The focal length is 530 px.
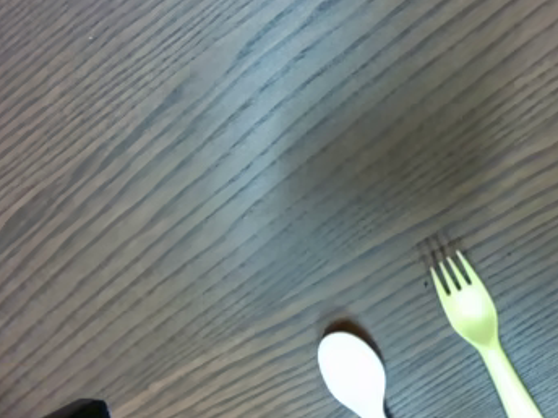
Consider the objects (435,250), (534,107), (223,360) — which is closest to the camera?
(534,107)

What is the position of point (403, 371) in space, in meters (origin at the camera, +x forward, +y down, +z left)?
(0.286, 0.092, -0.070)

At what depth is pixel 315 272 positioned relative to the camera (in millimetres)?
280

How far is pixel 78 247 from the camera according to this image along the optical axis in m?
0.30

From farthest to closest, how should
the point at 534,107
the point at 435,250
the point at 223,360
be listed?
the point at 223,360
the point at 435,250
the point at 534,107

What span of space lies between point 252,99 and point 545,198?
0.513 feet

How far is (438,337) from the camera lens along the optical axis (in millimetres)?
278

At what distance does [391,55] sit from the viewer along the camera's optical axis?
0.25 meters

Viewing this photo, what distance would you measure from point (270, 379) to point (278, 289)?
0.06 m

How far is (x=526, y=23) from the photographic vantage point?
9.36 inches

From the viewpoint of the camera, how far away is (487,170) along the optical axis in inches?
10.05

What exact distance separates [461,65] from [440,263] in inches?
3.94

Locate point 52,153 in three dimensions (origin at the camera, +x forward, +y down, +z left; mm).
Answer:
(286, -28, 112)

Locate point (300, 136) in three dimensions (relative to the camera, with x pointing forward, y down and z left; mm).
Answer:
(265, -36, -12)

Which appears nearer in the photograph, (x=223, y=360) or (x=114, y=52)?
(x=114, y=52)

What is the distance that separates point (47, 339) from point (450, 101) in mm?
254

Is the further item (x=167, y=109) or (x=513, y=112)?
(x=167, y=109)

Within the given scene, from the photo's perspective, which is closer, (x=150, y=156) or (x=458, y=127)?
(x=458, y=127)

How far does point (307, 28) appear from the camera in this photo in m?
0.25

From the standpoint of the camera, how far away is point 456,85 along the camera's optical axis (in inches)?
9.79

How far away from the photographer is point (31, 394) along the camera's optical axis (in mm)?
321

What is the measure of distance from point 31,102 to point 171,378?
16.2 centimetres

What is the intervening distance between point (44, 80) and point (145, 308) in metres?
0.13
